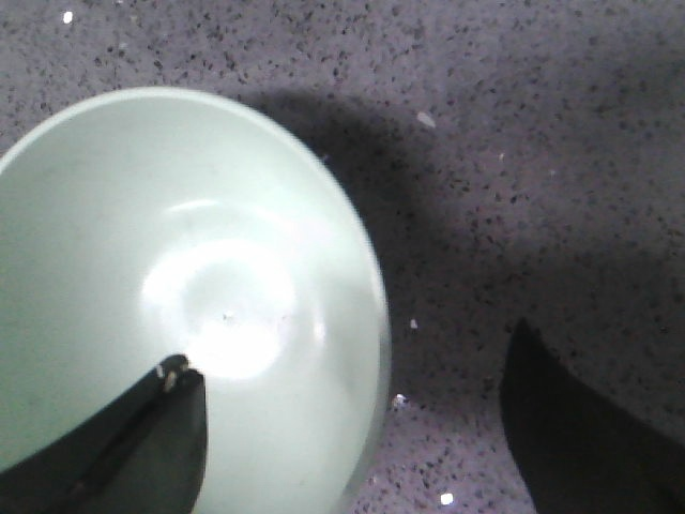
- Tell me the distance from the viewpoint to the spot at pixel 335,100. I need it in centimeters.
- Roughly 18.8 centimeters
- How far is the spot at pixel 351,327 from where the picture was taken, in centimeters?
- Roughly 16.6 centimeters
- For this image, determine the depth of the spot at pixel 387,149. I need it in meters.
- Roughly 0.183 meters
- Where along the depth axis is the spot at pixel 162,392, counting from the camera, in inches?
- Roughly 3.7 inches
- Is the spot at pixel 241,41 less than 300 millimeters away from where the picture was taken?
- Yes
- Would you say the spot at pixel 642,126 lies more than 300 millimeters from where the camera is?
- No
